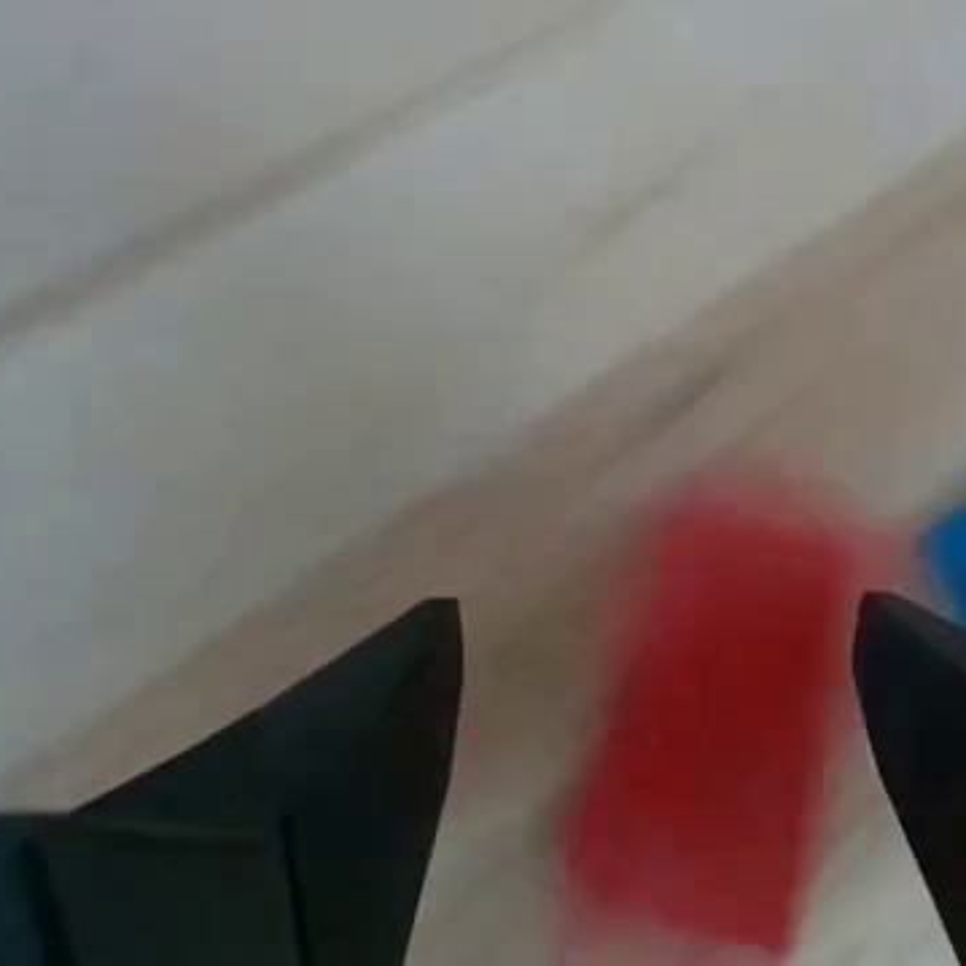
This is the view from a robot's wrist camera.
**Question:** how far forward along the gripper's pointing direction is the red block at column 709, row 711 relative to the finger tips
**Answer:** About 0.009 m, forward only.

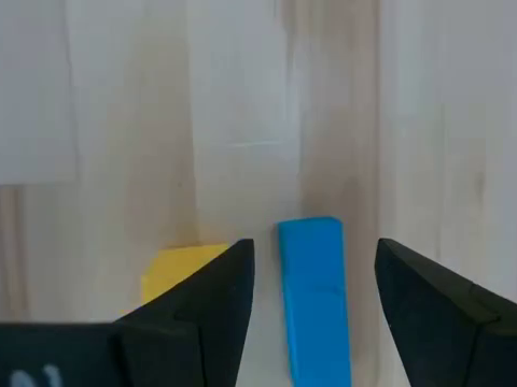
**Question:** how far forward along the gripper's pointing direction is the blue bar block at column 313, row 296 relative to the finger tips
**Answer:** About 0.021 m, forward only.

